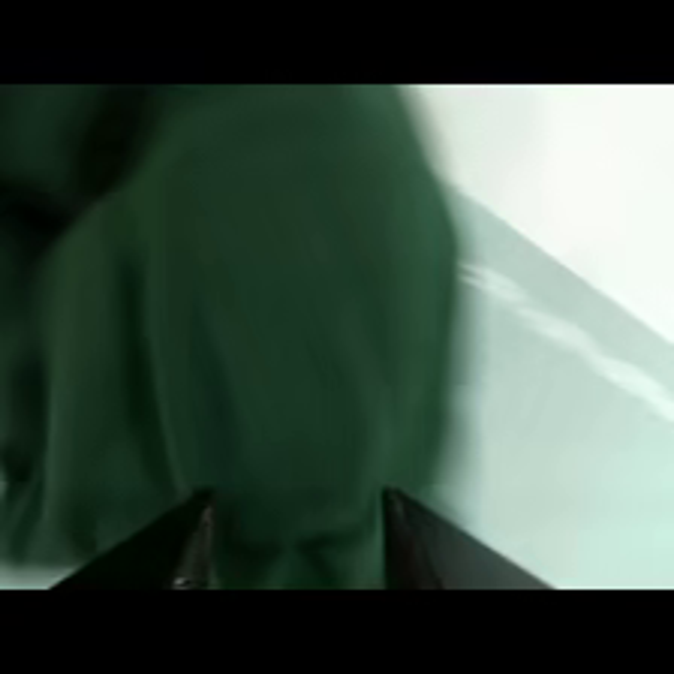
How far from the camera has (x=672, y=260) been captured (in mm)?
255

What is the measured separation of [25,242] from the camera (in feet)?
0.820

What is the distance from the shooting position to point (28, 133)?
23.5 cm

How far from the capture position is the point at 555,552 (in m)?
0.313

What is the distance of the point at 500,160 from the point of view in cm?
23.9

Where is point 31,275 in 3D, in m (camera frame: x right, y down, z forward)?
(-0.096, -0.037, 0.254)

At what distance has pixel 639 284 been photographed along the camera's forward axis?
258mm

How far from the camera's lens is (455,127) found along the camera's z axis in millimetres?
235

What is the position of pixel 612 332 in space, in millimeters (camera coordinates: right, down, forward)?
(123, -16, 266)

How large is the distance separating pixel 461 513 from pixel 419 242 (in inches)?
4.91

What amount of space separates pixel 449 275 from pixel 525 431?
7.7cm

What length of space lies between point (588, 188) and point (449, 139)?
5.3 centimetres

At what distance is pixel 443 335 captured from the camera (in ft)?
0.870

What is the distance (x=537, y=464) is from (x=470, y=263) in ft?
0.314

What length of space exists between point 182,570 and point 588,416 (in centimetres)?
19.5

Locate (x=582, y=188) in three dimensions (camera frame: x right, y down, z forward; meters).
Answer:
(0.102, -0.066, 0.243)

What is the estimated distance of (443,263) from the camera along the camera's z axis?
254mm

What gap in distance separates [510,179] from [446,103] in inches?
1.36
